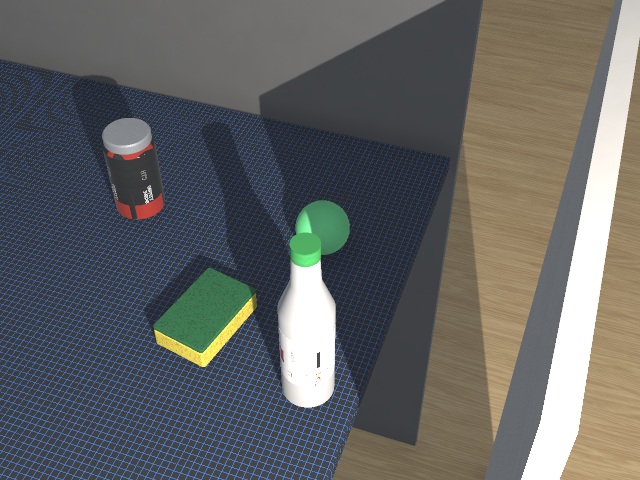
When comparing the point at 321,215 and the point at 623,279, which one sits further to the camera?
the point at 623,279

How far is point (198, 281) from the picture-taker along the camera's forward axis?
1.028 metres

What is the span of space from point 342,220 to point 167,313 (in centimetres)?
24.9

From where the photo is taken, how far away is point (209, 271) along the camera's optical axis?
104.0cm

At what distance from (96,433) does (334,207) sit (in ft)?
1.303

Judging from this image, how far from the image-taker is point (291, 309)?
0.836m

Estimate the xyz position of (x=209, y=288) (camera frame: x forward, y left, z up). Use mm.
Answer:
(1020, 135, -59)

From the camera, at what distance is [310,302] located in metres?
0.828

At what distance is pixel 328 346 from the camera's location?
0.877 metres

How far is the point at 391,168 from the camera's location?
1231 millimetres

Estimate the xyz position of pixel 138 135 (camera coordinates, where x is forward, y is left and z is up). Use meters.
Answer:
(1.076, 0.233, 0.134)

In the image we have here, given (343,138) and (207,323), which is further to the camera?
(343,138)

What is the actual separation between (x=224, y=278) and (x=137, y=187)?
7.32 inches

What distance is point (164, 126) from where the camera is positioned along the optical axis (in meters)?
1.303

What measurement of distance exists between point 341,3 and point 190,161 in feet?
1.045

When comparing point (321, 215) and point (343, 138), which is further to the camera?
point (343, 138)

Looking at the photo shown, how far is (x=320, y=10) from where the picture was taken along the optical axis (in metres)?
1.164
